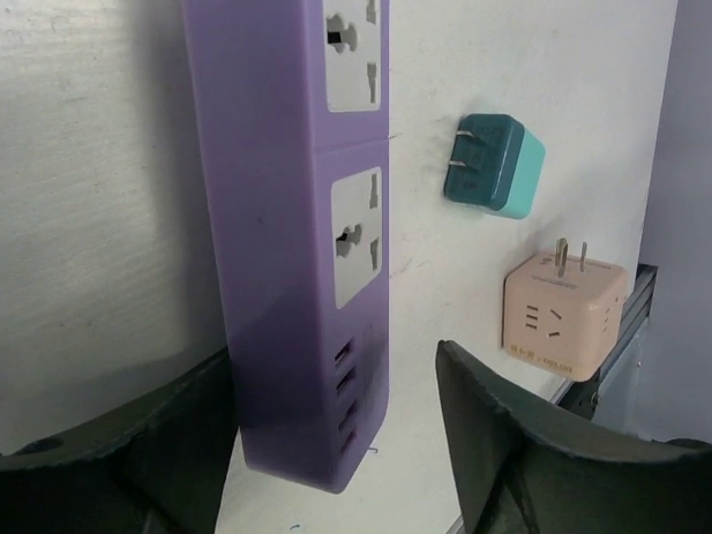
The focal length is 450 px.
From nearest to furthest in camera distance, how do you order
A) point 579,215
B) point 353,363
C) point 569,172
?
point 353,363, point 569,172, point 579,215

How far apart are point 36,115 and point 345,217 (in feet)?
0.24

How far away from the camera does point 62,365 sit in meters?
0.12

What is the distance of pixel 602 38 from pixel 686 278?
0.38m

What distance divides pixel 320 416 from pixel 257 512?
0.285ft

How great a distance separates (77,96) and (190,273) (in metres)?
0.05

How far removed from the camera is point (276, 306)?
0.359 ft

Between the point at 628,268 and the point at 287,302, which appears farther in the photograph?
the point at 628,268

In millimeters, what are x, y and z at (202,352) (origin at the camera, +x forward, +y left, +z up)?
(142, 49, -27)

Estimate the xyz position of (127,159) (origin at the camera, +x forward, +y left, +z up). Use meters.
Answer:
(0.115, 0.058, 0.027)

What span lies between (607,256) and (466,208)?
0.874 ft

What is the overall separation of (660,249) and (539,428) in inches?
23.10

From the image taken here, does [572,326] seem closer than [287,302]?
No

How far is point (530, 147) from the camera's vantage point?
207mm

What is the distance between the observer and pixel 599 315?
0.800 feet

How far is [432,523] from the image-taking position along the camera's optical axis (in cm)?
28.6

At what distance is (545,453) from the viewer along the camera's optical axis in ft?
0.20

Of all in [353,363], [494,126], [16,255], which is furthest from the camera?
[494,126]

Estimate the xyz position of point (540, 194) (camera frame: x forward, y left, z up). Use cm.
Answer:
(28.7, -11.9, 4.7)

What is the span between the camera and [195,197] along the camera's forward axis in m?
0.13

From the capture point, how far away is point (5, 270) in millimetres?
103

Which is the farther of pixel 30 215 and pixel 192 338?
pixel 192 338

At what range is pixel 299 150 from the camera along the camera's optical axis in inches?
3.73
